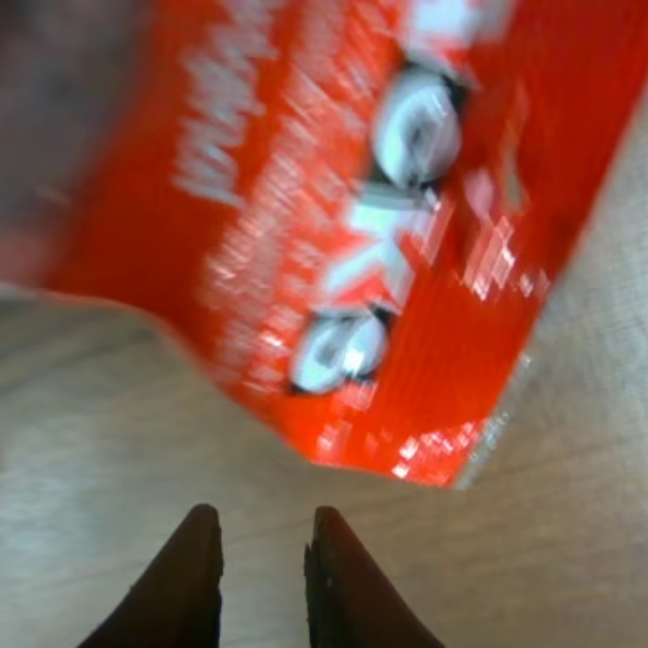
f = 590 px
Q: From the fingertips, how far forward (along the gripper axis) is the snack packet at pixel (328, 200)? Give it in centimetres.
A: 1.4 centimetres
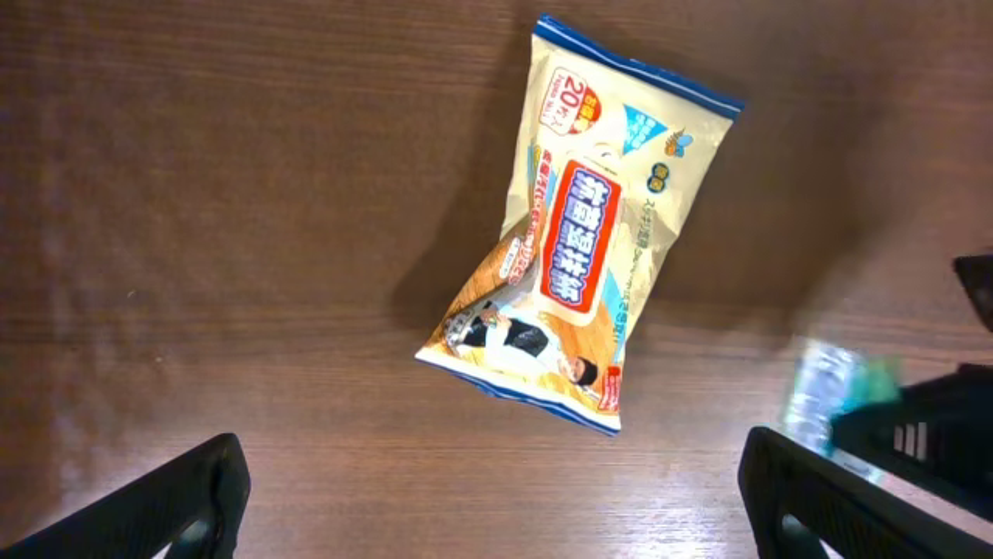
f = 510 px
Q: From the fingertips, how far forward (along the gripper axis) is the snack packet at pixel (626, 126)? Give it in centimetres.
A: 24.3 centimetres
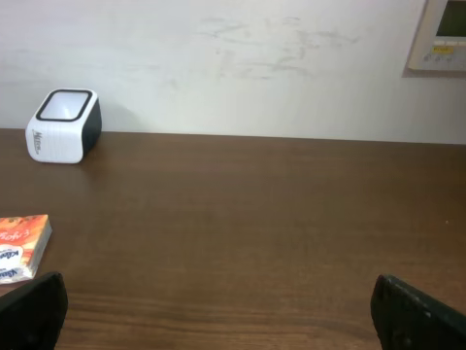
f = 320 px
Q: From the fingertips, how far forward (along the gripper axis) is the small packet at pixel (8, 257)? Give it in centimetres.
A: 15.8 centimetres
